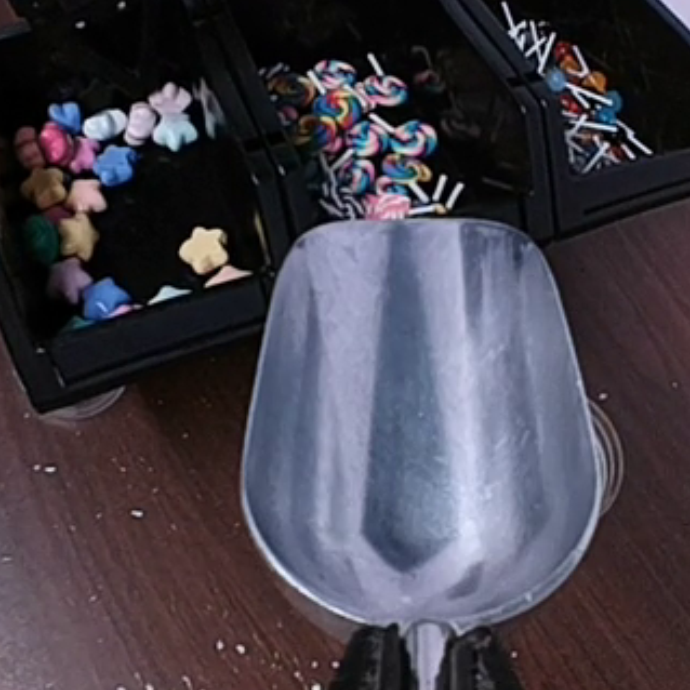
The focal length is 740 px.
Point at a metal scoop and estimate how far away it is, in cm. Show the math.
Position in the image: (420, 474)
Edges: (243, 494), (600, 494)
Apparent size = 600 - 243 = 357 px
True size ~ 5.5 cm
Depth = focal length * true size / apparent size = 740 * 5.5 / 357 = 11.4 cm
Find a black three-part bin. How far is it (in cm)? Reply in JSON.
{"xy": [420, 7], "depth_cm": 37.9}
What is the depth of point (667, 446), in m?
0.411
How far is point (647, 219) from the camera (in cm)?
50.3
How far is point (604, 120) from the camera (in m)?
0.422
